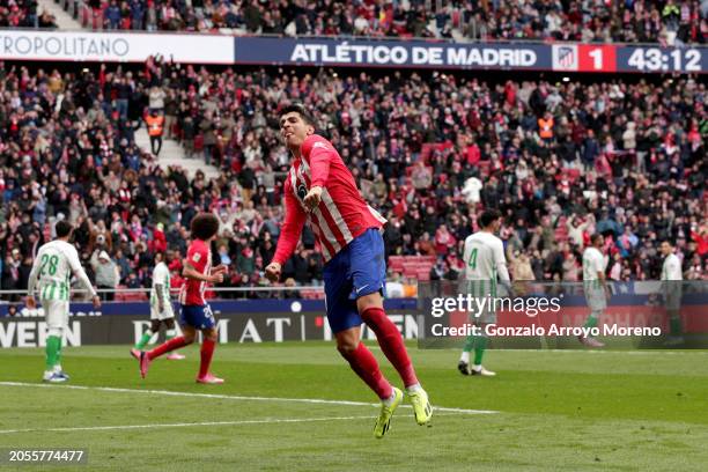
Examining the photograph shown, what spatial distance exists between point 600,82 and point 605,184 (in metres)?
11.5

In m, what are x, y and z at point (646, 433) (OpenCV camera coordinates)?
(2.26, 1.53, 11.53)

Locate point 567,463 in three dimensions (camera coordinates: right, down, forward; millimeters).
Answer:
(1394, 1484, 9734)

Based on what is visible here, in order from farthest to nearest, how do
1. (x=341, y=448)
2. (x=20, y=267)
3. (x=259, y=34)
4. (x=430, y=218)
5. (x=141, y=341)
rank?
(x=259, y=34), (x=430, y=218), (x=20, y=267), (x=141, y=341), (x=341, y=448)

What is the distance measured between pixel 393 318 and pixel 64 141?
9729 millimetres

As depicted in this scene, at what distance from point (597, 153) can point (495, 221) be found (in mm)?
28490

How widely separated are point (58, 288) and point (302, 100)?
83.2ft

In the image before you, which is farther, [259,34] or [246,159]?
[259,34]

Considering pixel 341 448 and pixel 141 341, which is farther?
pixel 141 341

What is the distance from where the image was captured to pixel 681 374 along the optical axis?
19.1m

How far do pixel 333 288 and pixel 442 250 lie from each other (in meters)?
28.0

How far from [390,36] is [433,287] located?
723 inches

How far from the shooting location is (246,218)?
37.8m

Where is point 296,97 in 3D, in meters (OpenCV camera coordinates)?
(-1.72, -4.15, 44.78)

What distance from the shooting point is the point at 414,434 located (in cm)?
1168

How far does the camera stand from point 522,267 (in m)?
34.4

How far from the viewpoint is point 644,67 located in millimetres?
53844

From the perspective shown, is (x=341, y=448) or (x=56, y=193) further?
(x=56, y=193)

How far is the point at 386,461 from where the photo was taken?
32.8ft

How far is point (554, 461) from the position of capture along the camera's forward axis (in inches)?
389

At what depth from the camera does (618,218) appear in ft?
141

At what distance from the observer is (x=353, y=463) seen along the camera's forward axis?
9898 millimetres

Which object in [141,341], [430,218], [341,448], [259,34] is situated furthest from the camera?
[259,34]
